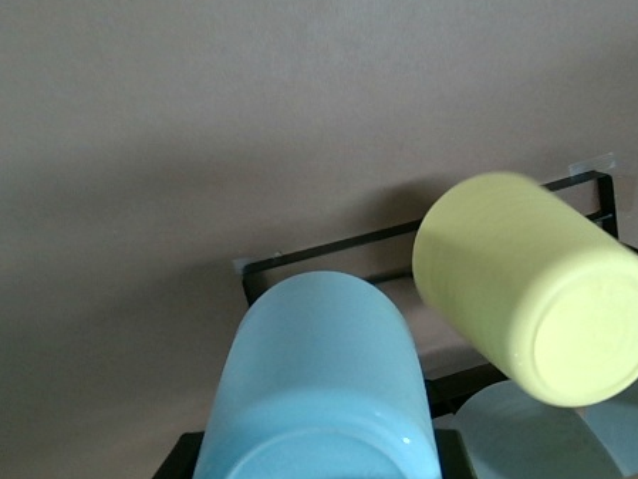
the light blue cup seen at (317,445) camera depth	11.8 centimetres
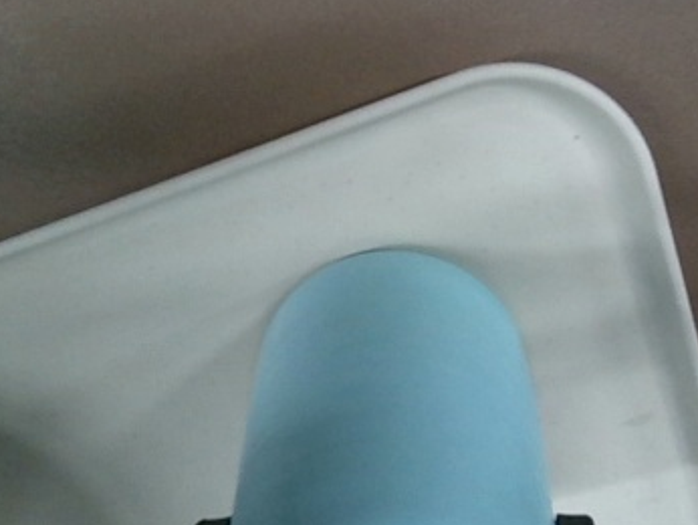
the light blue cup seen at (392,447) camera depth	13.2 centimetres
